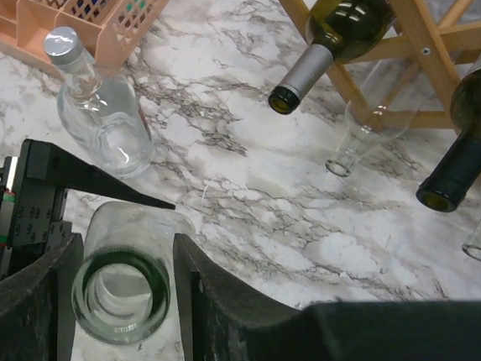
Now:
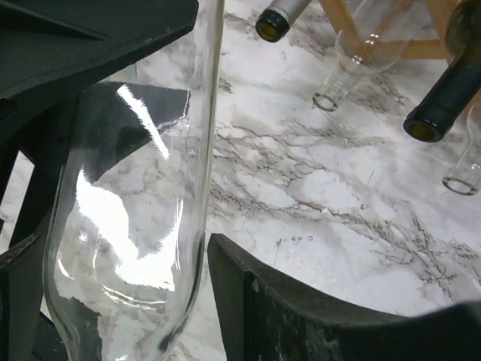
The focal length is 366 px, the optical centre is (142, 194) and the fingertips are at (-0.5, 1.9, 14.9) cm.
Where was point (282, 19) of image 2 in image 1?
[293, 95]
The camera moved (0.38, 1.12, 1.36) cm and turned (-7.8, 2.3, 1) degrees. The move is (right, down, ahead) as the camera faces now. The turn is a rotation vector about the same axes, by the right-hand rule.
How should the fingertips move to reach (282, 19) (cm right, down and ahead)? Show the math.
Match in image 1: (293, 95)
Lens distortion: small
With the camera's turn undone = (293, 95) rotated by (7.8, -2.3, -1) degrees = (281, 39)
Parallax in y = 39 - 19 = 20 px
Pixels from centre = 39 - 194 = -155 px
Depth = (focal length × move down - pixels from centre × move ahead) / parallax = (366 × 1.12 - (-155) × 1.36) / 20 = (409.92 - (-210.8)) / 20 = 620.72 / 20 = 31.0 cm
Right of the camera ≈ 12.0 cm
Down from the camera ≈ -15.0 cm
Offset = (right, down, depth) - fingertips = (12.0, -15.0, 31.0) - (-0.5, 1.9, 14.9) = (12.5, -16.9, 16.1) cm
Between the fingers? no
